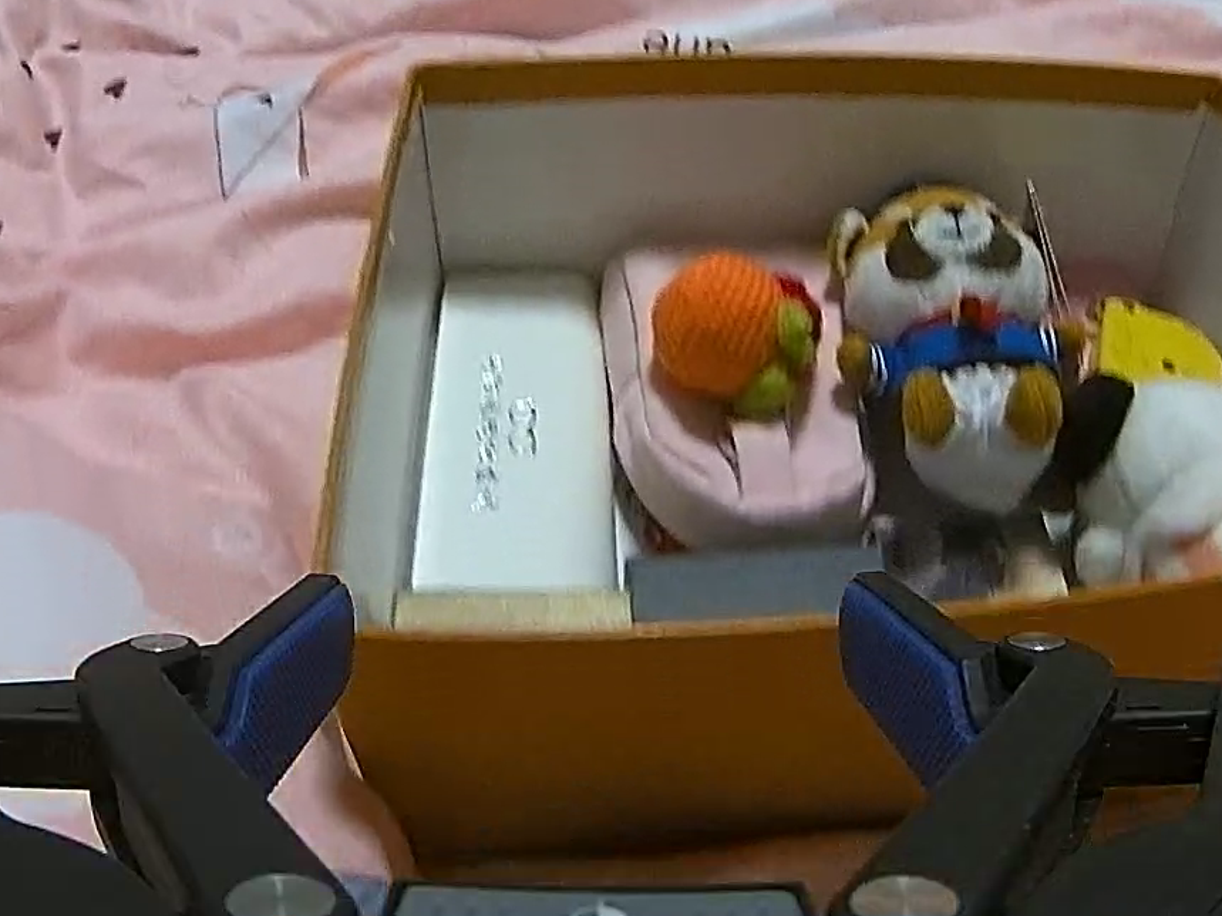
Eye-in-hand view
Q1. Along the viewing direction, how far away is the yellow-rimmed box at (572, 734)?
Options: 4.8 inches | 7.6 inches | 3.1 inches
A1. 7.6 inches

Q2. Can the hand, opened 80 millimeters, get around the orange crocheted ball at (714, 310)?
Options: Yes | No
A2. Yes

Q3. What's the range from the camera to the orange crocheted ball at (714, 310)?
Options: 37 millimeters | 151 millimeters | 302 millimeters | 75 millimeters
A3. 302 millimeters

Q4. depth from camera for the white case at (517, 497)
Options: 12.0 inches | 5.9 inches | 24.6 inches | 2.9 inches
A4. 12.0 inches

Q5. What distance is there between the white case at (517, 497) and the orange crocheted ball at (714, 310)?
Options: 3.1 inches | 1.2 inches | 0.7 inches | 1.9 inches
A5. 3.1 inches

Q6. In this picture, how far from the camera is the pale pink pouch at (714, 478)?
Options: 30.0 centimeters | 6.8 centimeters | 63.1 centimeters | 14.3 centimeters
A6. 30.0 centimeters

